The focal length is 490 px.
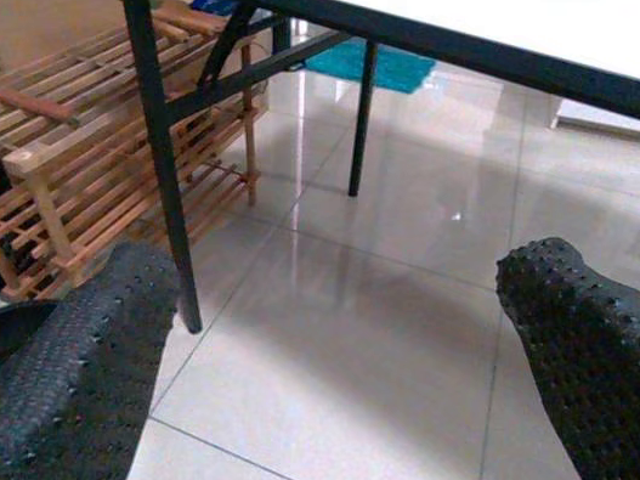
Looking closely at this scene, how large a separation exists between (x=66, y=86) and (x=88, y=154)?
11.2cm

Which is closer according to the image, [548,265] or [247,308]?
[548,265]

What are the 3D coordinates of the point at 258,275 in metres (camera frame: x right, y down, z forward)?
(-0.135, 0.074, 1.078)

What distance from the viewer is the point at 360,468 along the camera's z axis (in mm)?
794

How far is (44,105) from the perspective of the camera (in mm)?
686

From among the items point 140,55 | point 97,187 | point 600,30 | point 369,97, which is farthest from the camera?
point 369,97

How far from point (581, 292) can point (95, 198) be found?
0.873 m

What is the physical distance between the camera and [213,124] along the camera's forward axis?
1.036 metres

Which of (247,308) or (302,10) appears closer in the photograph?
(302,10)

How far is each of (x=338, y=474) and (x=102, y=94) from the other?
0.702 metres

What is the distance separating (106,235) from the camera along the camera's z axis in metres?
0.777

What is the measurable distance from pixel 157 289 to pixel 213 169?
1.138m

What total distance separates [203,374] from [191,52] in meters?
0.587

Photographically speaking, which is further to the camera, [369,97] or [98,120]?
[369,97]

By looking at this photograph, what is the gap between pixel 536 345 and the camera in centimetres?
9.3

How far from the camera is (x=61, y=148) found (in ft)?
2.126

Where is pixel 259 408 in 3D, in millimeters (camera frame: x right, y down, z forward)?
(-104, 287, 852)

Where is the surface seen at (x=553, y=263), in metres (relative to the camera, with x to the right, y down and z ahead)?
(0.042, 0.004, 0.089)

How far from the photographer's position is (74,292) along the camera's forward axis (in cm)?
7.6

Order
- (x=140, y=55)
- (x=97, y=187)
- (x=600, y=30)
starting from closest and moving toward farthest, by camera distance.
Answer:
(x=600, y=30) → (x=140, y=55) → (x=97, y=187)

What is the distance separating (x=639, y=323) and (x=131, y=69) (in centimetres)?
87.5

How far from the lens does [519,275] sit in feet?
0.314

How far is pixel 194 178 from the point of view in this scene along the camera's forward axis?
3.940 ft
